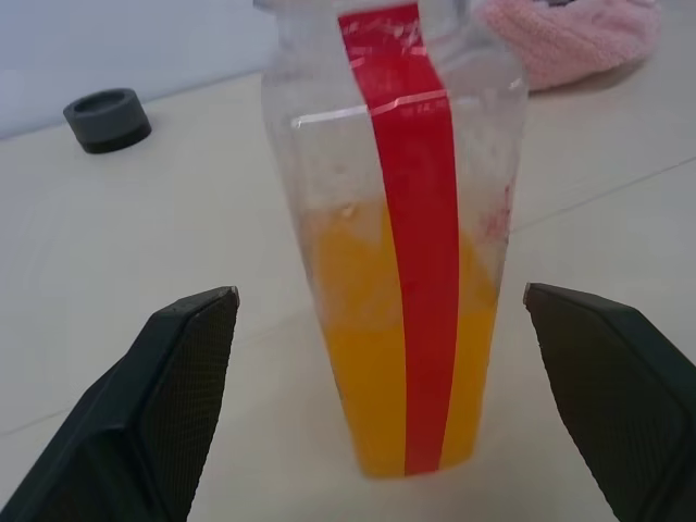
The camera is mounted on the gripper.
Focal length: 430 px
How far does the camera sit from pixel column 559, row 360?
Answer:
roughly 3.4 inches
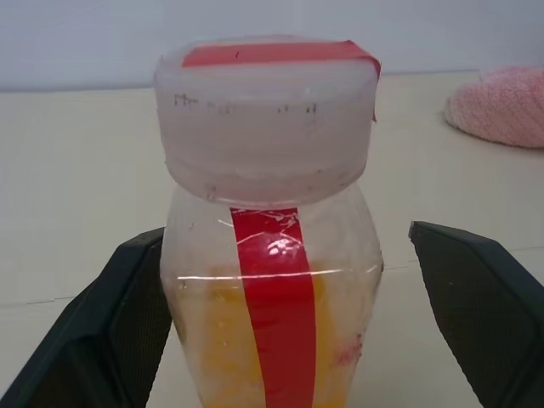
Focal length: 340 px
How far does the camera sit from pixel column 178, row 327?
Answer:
roughly 2.8 inches
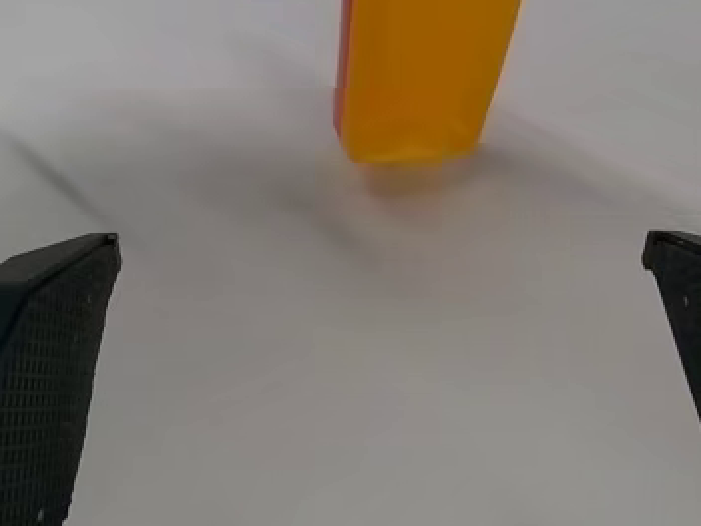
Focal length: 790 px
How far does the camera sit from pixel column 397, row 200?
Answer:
roughly 11.9 inches
